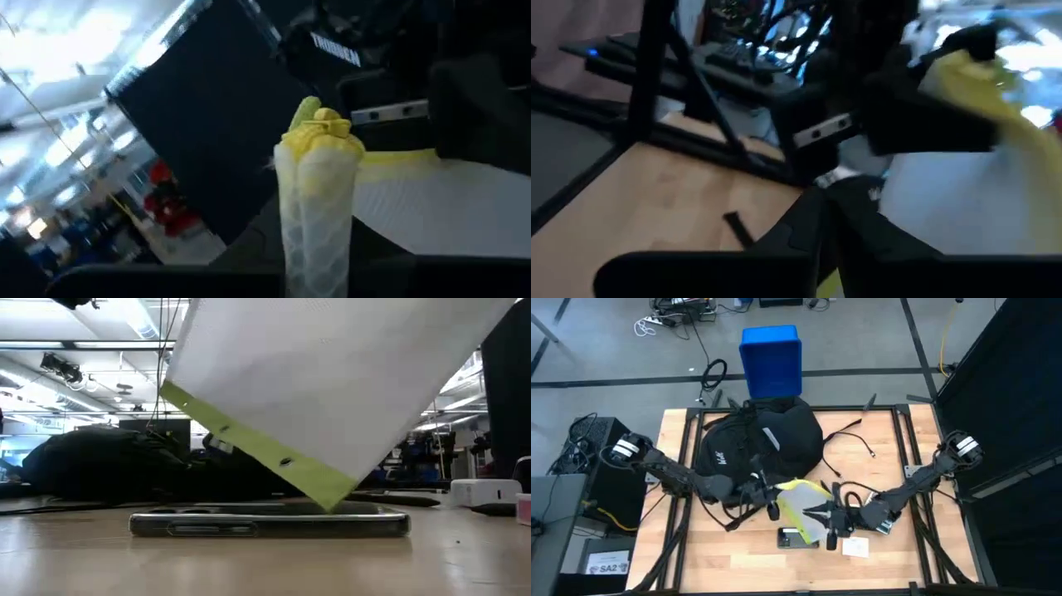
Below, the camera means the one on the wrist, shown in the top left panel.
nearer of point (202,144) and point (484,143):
point (484,143)
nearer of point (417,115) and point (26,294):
point (417,115)
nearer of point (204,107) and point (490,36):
point (490,36)
